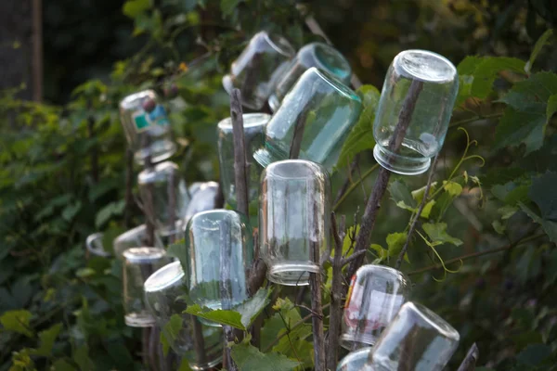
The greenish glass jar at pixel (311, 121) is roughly 9 centimeters across.
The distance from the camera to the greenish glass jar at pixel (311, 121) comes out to 137 centimeters.
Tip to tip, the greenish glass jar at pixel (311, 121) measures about 14 centimeters.
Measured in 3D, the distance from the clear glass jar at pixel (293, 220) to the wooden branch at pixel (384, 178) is 12 centimeters.
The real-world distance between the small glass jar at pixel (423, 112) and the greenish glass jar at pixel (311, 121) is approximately 15 centimeters.
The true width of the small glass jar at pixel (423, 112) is 8 centimeters.
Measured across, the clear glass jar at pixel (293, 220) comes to 8 centimeters.
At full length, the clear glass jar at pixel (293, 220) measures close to 14 centimeters.
